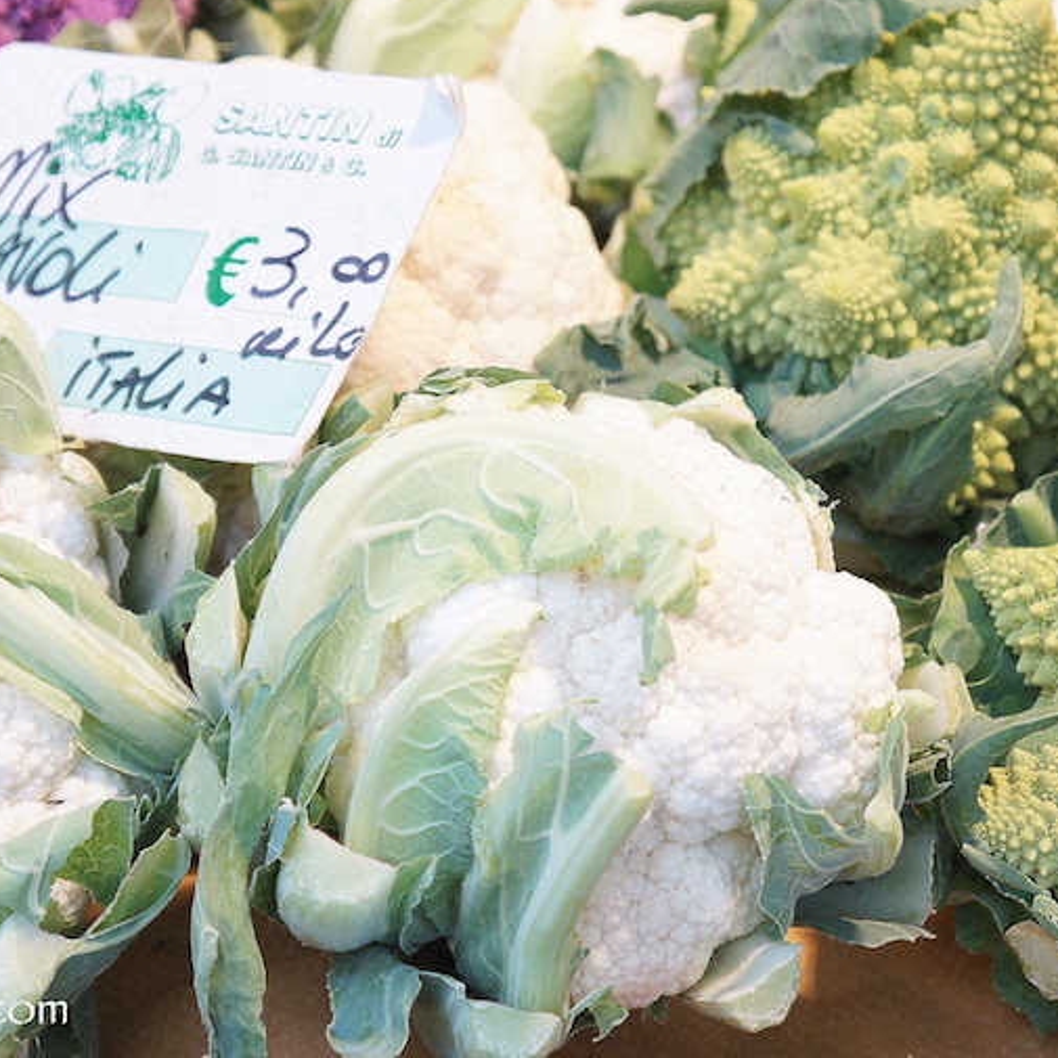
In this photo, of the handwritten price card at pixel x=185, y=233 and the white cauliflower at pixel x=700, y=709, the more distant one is the handwritten price card.
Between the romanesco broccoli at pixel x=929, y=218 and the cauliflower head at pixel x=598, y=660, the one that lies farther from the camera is the romanesco broccoli.
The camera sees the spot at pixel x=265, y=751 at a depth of 49.7 centimetres.
